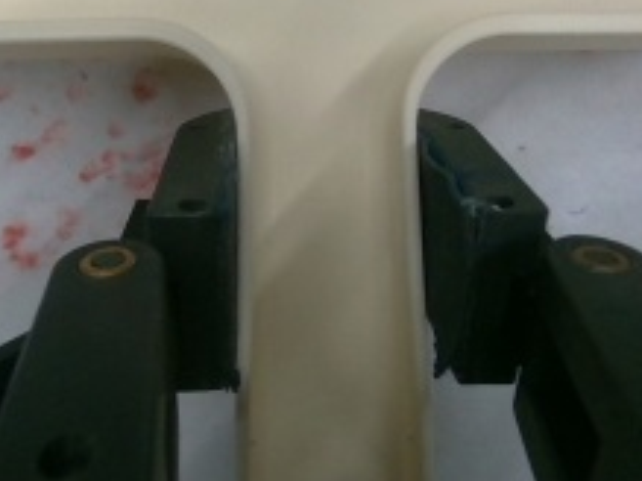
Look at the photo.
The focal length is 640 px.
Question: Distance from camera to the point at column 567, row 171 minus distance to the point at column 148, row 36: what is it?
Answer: Approximately 0.031 m.

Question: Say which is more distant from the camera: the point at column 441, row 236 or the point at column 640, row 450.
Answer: The point at column 441, row 236.

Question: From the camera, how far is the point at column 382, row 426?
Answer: Approximately 0.101 m.

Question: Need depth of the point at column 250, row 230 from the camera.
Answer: Approximately 0.096 m.

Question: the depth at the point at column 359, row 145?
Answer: Approximately 0.101 m.

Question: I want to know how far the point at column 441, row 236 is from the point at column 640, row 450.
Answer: Approximately 0.036 m.

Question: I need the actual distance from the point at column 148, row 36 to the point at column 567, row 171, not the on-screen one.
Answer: Approximately 0.075 m.

